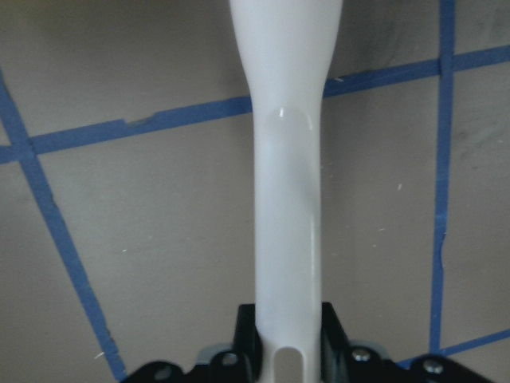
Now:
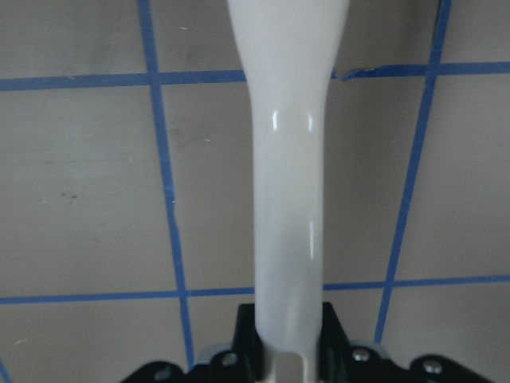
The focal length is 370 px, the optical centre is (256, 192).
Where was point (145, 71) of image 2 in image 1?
[439, 54]
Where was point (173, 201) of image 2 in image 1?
[441, 234]
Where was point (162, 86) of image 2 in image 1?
[456, 73]
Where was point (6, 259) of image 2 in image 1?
hidden
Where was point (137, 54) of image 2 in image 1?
[433, 31]
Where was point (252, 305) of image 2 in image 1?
on the gripper
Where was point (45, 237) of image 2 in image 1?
hidden
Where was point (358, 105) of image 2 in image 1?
out of view
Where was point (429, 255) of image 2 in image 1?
out of view
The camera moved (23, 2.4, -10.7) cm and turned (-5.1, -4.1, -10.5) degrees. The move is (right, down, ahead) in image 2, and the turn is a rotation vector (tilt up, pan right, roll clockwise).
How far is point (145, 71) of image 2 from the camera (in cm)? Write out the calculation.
In image 1: (439, 54)
Lens distortion: small
Corrected for the turn = (439, 54) rotated by (5.1, 4.1, 10.5) degrees = (508, 50)
Disparity in x = 508 - 145 = 363 px
Pixels from centre = 508 - 256 = 252 px
Depth = (focal length * move right - pixels from centre * move ahead) / disparity = (370 * 23 - 252 * (-10.7)) / 363 = (8510 - (-2696.4)) / 363 = 11206.4 / 363 = 30.9 cm
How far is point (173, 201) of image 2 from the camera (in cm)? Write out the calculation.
In image 1: (441, 234)
Lens distortion: small
Corrected for the turn = (441, 234) rotated by (5.1, 4.1, 10.5) degrees = (465, 238)
Disparity in x = 465 - 173 = 292 px
Pixels from centre = 465 - 256 = 209 px
Depth = (focal length * move right - pixels from centre * move ahead) / disparity = (370 * 23 - 209 * (-10.7)) / 292 = (8510 - (-2236.3)) / 292 = 10746.3 / 292 = 36.8 cm
